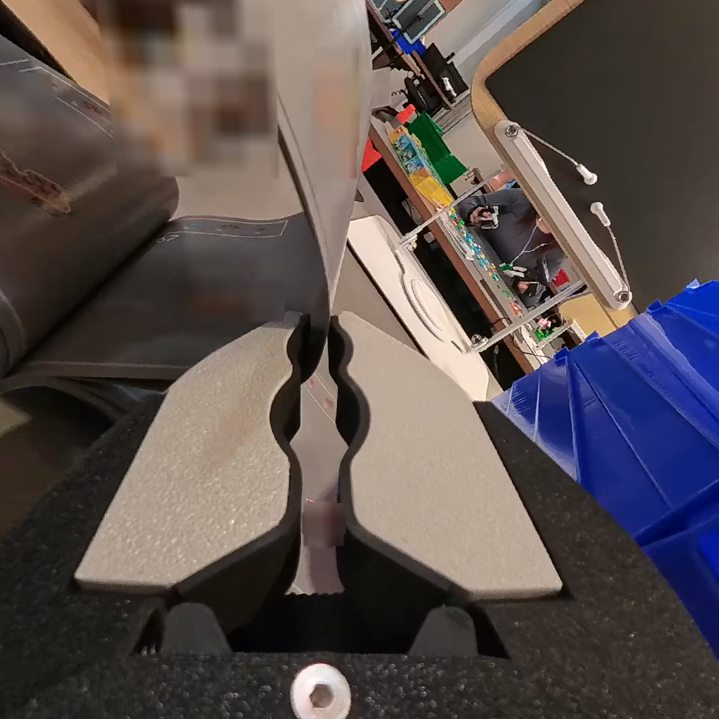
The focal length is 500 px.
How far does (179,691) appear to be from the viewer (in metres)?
0.049

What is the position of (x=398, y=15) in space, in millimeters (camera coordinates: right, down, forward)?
(261, -2448, 3532)

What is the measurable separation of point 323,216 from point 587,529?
0.076m

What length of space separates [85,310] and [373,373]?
0.116 meters

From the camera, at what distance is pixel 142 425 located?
0.085 m

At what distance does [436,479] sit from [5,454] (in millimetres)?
122

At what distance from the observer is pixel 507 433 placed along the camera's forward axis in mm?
92

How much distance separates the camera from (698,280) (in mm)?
499

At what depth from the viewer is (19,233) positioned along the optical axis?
137 millimetres

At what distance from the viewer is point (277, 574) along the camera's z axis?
7.3cm

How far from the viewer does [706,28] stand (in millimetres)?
466

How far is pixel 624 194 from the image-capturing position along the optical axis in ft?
1.609

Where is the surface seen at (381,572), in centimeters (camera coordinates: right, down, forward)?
(0.3, 3.0, 7.1)

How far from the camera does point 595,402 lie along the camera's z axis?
0.940 ft

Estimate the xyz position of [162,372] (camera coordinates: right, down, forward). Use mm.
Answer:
(-60, 4, 146)
